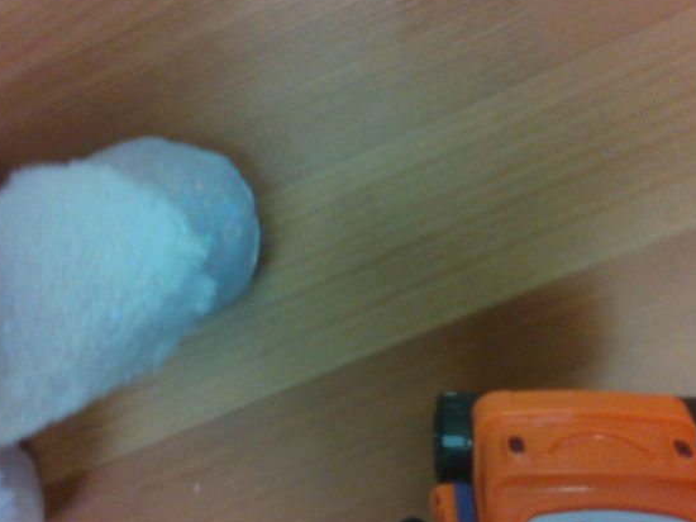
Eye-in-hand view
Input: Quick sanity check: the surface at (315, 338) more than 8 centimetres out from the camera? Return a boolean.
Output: True
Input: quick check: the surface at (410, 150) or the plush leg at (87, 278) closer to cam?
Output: The plush leg at (87, 278).
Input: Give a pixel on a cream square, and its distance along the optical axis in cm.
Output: Not in the image.
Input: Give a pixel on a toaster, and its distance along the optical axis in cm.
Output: Not visible.
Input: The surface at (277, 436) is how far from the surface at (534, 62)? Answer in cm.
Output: 10.1 centimetres.
